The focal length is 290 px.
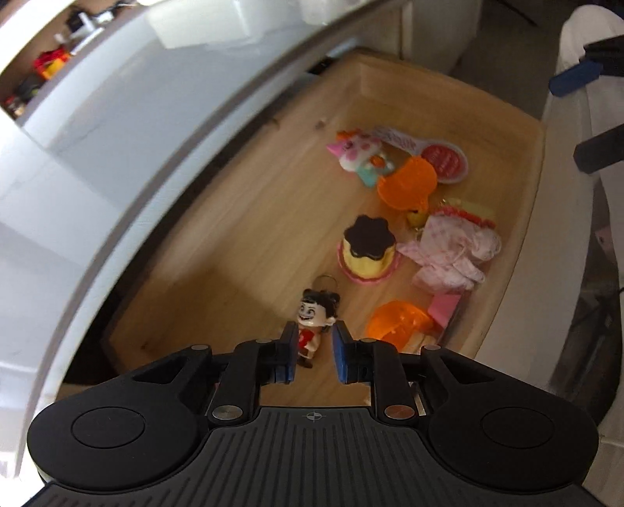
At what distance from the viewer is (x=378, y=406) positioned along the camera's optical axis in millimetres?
63

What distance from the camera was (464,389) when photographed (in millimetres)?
64

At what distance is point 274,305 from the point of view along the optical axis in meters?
0.249

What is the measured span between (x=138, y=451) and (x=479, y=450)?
0.070 metres

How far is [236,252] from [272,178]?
85 mm

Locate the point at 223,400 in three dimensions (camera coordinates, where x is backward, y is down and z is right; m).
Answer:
(-0.064, 0.036, -0.023)

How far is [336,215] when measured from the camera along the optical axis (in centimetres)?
27.0

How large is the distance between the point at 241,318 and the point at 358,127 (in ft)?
0.770

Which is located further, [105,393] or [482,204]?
[482,204]

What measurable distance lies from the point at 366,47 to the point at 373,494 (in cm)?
37.6

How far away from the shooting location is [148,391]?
61 mm

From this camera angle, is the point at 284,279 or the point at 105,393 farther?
the point at 284,279

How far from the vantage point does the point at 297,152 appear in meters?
0.298

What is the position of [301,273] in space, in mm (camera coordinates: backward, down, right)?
(-256, 16, -11)

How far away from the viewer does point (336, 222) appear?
0.878 feet

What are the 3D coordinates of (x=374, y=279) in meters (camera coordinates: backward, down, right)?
(-0.244, 0.020, 0.052)

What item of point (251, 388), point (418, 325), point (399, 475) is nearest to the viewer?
point (399, 475)

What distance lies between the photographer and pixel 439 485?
36 mm

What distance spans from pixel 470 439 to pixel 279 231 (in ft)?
0.798

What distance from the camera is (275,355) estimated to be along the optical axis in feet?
0.325

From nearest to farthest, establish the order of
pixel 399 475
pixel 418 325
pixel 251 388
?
pixel 399 475
pixel 251 388
pixel 418 325

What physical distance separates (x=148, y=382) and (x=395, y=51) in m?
0.366
